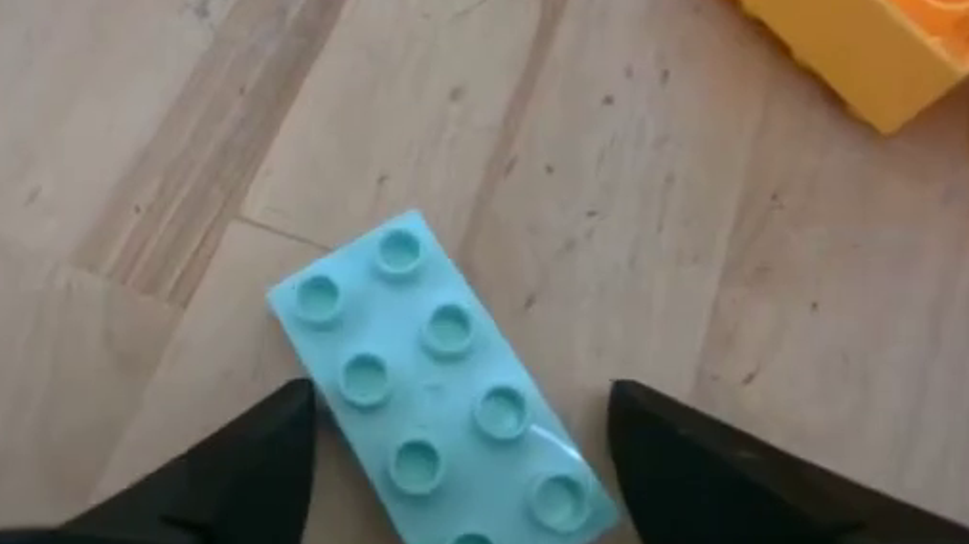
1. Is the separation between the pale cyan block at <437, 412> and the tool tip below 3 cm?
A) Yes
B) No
A
